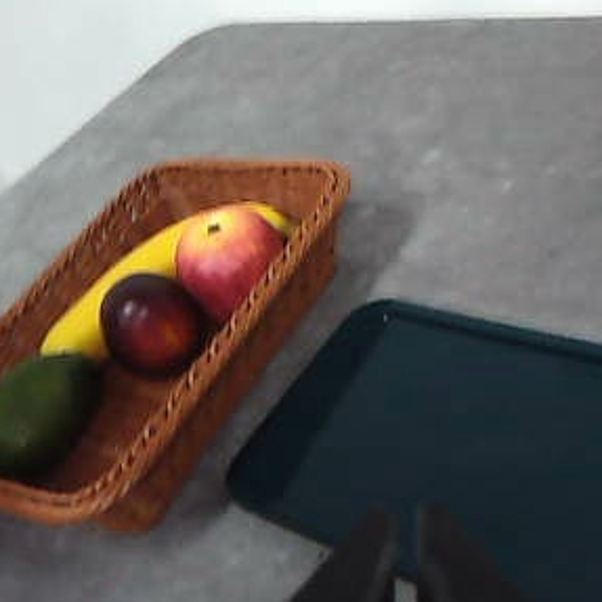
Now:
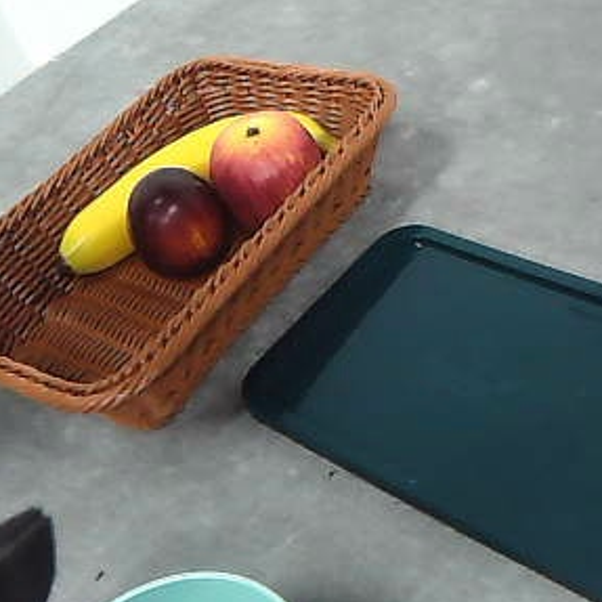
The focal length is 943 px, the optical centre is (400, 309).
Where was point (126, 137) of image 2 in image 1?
[94, 247]
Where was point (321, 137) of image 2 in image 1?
[282, 225]
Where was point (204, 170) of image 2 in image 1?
[171, 271]
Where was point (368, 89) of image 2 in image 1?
[321, 173]
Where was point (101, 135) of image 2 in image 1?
[69, 248]
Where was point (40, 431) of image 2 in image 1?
[32, 544]
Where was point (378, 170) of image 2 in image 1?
[342, 250]
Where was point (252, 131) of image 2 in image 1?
[214, 227]
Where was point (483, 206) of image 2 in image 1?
[446, 273]
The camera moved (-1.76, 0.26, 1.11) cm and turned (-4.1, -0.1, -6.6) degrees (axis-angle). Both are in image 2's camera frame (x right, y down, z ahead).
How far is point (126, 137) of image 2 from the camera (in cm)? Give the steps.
Same point in image 1: (94, 247)
Lens distortion: small
Corrected for the turn = (94, 247) rotated by (4.1, 0.1, 6.6) degrees = (106, 144)
Disparity in x = 106 - 126 = -20 px
Pixels from centre = 106 - 400 = -294 px
Depth = (focal length × move right - pixels from centre × move ahead) / disparity = (943 × (-1.76) - (-294) × 1.11) / (-20) = (-1659.68 - (-326.34)) / (-20) = -1333.34 / (-20) = 66.7 cm
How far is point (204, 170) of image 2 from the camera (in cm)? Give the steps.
Same point in image 1: (171, 271)
Lens distortion: small
Corrected for the turn = (171, 271) rotated by (4.1, 0.1, 6.6) degrees = (181, 177)
Disparity in x = 181 - 204 = -23 px
Pixels from centre = 181 - 400 = -219 px
Depth = (focal length × move right - pixels from centre × move ahead) / disparity = (943 × (-1.76) - (-219) × 1.11) / (-23) = (-1659.68 - (-243.09)) / (-23) = -1416.59 / (-23) = 61.6 cm
